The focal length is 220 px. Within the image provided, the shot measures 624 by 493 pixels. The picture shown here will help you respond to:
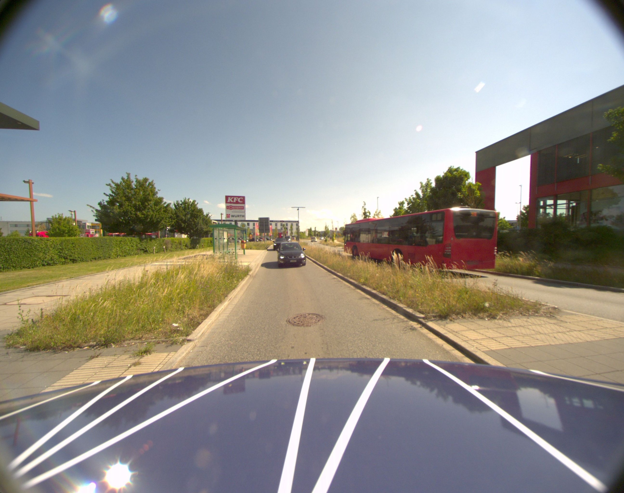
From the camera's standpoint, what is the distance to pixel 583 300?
5978mm

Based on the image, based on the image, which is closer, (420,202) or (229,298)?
(229,298)

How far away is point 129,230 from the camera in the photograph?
18128 mm

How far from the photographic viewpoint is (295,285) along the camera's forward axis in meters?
8.28

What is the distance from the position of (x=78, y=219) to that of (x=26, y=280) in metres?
36.3

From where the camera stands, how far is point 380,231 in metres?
15.4

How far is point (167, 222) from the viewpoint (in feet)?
62.1

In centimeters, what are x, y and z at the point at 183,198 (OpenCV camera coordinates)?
(-1675, -652, 2818)

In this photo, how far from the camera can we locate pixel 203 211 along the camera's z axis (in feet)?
94.9

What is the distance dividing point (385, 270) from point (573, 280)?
6464 mm

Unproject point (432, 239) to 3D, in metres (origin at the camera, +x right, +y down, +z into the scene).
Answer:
(5.19, -0.42, 9.51)

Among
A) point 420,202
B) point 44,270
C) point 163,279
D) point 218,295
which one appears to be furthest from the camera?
point 420,202

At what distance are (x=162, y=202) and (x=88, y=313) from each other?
17728 mm

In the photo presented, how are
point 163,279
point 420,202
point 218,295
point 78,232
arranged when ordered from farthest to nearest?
point 78,232 > point 420,202 > point 163,279 > point 218,295

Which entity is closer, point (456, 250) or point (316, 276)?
point (456, 250)

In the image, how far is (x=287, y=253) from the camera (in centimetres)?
1315

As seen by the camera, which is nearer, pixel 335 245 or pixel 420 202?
pixel 420 202

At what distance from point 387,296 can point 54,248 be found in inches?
609

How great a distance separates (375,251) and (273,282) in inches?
299

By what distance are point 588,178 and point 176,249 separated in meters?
38.0

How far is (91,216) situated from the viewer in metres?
16.9

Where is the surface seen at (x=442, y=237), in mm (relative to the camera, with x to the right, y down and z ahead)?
(5271, -444, 8911)

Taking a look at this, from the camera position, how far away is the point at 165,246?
836 inches
